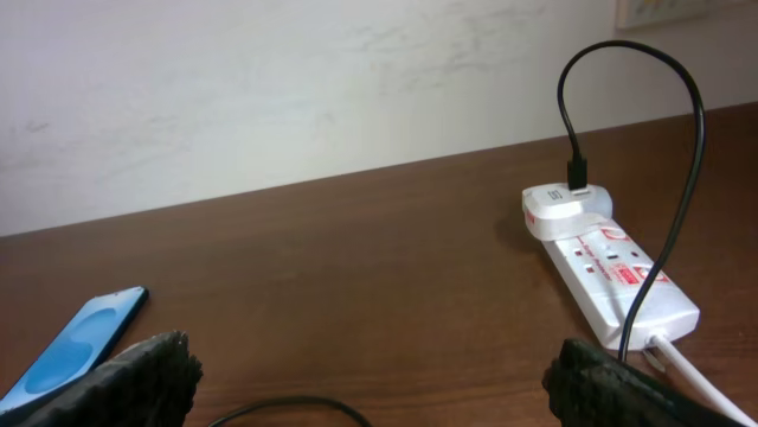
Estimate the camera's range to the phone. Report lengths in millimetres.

Approximately 376 mm.

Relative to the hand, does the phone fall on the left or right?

Left for the phone.

